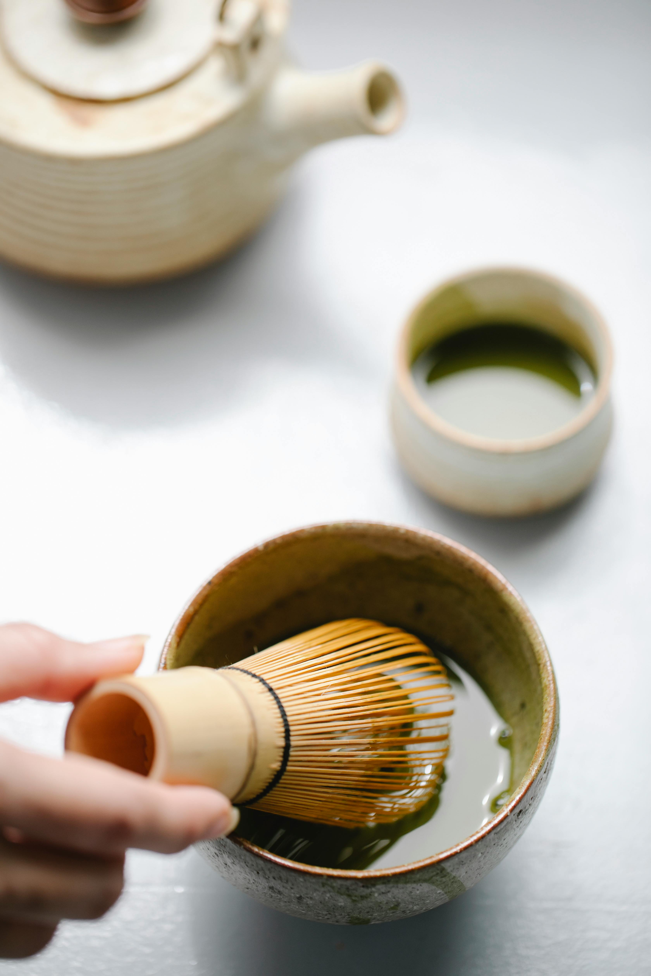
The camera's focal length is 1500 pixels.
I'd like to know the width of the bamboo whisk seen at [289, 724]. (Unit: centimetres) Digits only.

5.0

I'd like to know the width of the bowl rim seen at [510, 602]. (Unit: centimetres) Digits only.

10.8

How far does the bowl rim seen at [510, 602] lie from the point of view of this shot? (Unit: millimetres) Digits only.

432

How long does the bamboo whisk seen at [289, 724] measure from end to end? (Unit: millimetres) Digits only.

108

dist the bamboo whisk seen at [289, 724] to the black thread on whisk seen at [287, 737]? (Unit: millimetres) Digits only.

4

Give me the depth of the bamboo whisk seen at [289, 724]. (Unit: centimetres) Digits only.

41.4

